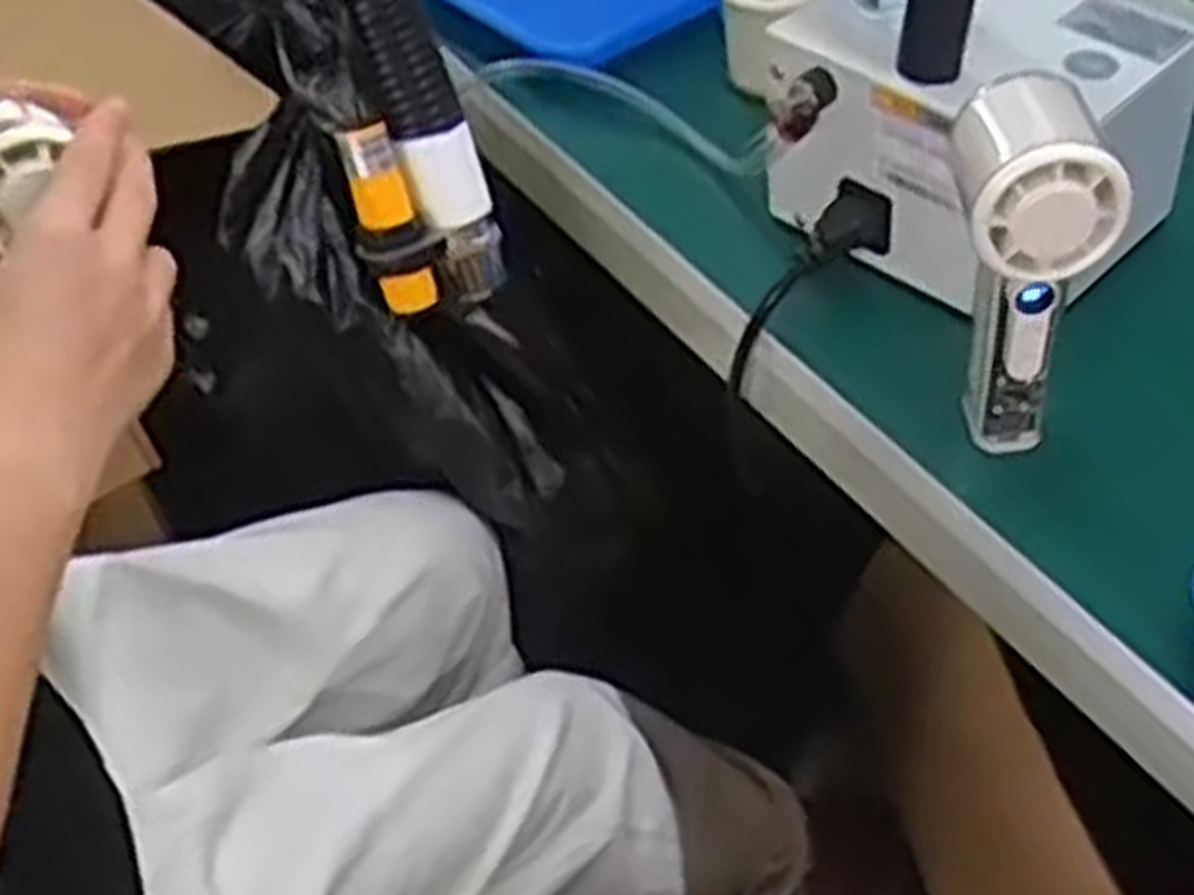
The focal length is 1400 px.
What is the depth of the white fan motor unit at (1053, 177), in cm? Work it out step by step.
Edge pixels: (1043, 72), (1045, 283)
Actual size ≈ 8.0 cm
Apparent size = √((1045 − 1043)² + (283 − 72)²) = 211 px
Distance from the camera = focal length × actual size / apparent size = 1400 × 8.0 / 211 = 53.1 cm
